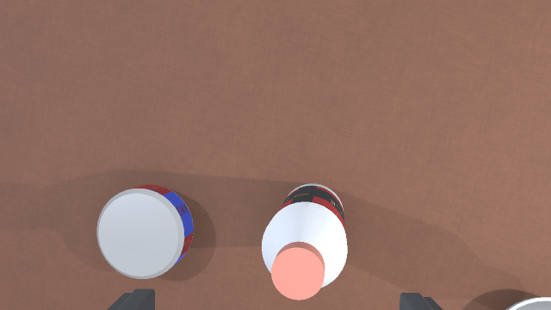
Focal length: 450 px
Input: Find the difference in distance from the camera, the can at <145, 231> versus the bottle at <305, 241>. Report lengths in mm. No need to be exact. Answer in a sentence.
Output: The can at <145, 231> sits 138 mm further back.
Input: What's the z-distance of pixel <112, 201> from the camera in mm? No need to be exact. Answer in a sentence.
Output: Its depth is about 409 mm.
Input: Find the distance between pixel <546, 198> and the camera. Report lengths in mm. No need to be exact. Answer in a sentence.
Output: It's roughly 393 mm from the lens.
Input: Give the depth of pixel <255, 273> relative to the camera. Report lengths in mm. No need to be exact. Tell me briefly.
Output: Somewhere near 432 mm.
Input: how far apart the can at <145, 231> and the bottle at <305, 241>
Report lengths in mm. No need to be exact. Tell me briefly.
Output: 195 mm or so.
